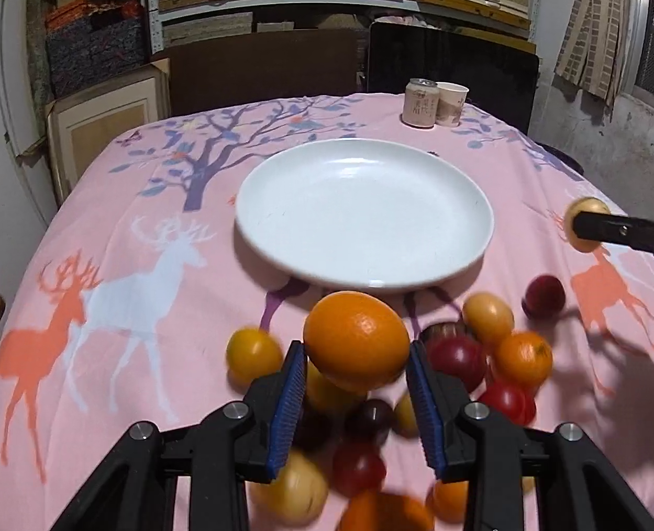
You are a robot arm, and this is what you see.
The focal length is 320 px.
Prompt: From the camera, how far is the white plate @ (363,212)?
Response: 33.6cm.

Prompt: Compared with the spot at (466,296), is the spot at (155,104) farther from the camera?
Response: Yep.

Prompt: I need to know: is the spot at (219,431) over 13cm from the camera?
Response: Nope.

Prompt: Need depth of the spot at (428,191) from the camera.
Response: 36.4cm.

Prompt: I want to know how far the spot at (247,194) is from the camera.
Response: 31.6cm.

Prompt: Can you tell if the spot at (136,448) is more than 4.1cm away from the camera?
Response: Yep.

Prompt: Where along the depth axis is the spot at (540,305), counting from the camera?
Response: 22.3cm.

